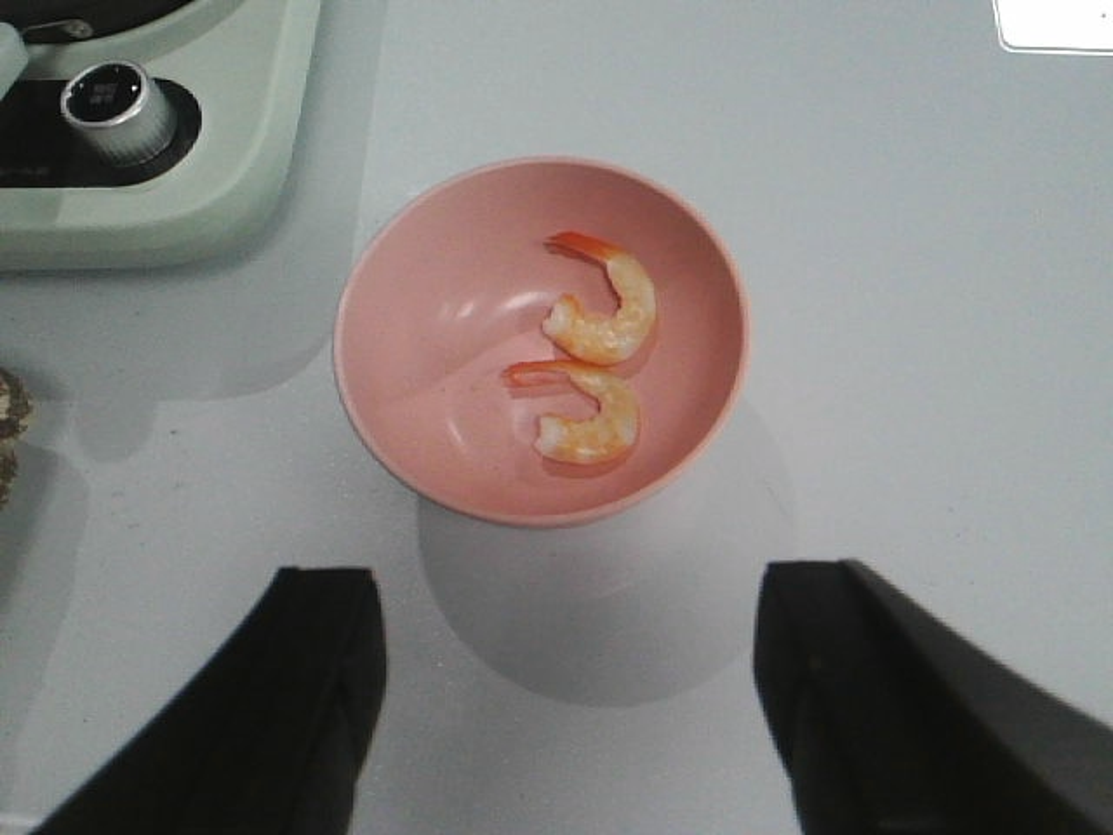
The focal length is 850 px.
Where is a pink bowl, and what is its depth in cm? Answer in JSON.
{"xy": [449, 294], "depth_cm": 32.2}
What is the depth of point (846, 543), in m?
0.301
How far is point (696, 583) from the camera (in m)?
0.299
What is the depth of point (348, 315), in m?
0.283
